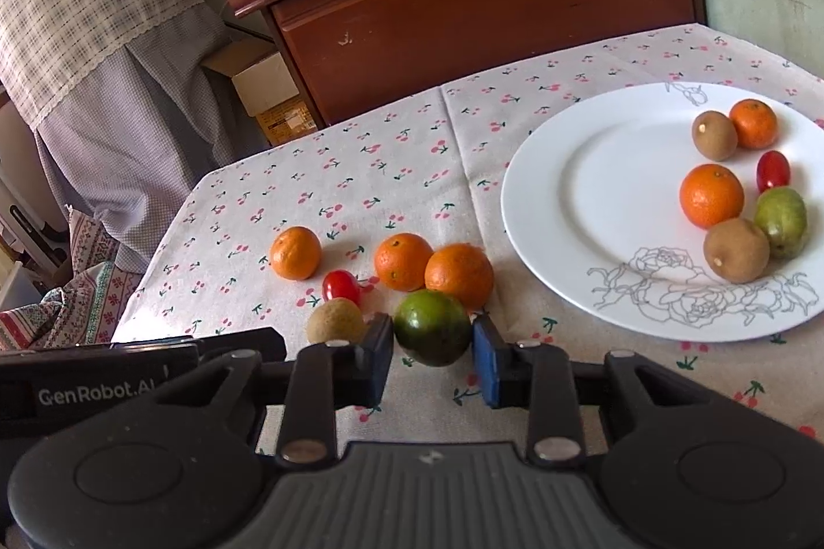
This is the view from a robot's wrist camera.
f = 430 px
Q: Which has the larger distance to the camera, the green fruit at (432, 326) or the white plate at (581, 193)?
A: The white plate
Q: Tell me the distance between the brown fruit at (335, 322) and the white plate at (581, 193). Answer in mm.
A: ~140 mm
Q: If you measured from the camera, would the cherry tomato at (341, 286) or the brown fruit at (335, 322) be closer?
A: The brown fruit
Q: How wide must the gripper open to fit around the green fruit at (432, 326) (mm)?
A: ~27 mm
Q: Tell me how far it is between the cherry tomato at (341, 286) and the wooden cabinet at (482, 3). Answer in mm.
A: ~304 mm
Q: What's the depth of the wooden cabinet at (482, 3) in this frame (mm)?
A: ~370 mm
